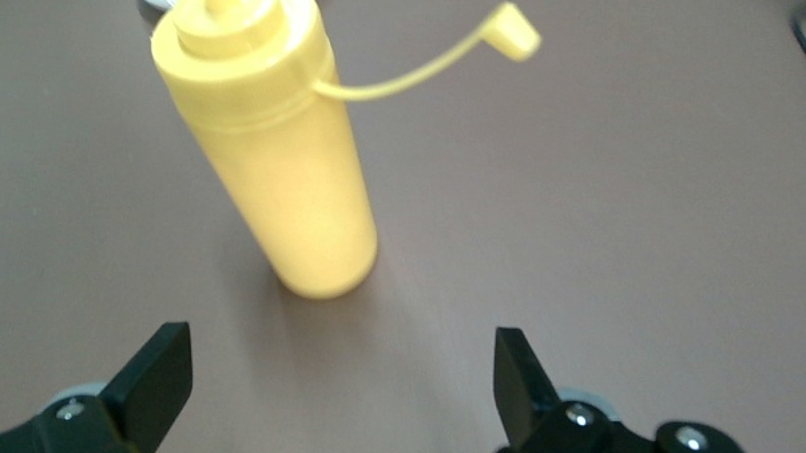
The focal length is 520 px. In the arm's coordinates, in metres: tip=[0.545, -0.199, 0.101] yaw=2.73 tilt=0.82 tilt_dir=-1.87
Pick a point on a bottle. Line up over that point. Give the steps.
Bottle: at (242, 55)
Where the gripper would land: (386, 416)
Offset right in the picture ~ -0.025 m
Offset up in the picture ~ 0.071 m
Picture right, in the arm's axes = (cos(yaw), sin(yaw)) = (cos(2.73), sin(2.73)) = (-0.916, 0.400)
Picture up, in the arm's axes = (-sin(yaw), cos(yaw)) = (-0.400, -0.916)
Move = offset right * picture right + offset up * picture up = -0.025 * (-0.916, 0.400) + 0.071 * (-0.400, -0.916) = (-0.005, -0.075) m
New position = tip + move = (0.545, -0.199) + (-0.005, -0.075) = (0.540, -0.274) m
Length of the move = sqrt((-0.005)**2 + (-0.075)**2) = 0.075 m
Lined up before moving (within 0.02 m)? 0.075 >= 0.02, so no
